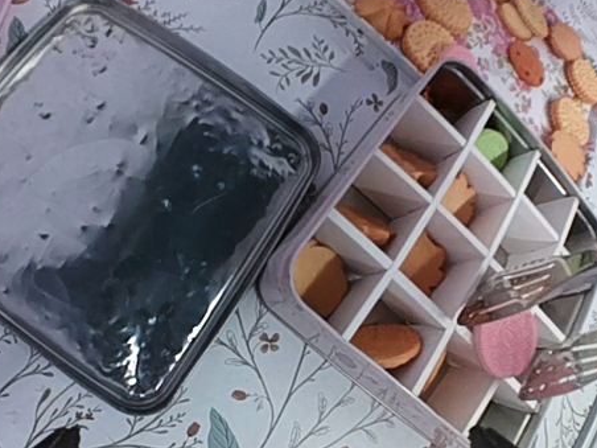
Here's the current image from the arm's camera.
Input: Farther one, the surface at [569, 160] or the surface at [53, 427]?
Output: the surface at [569, 160]
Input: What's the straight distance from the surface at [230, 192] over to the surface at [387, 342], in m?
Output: 0.116 metres
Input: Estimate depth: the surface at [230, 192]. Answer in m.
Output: 0.244 metres
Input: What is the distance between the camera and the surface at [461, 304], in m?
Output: 0.224 metres
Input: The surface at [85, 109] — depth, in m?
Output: 0.226 metres
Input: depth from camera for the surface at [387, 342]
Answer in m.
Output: 0.222 metres
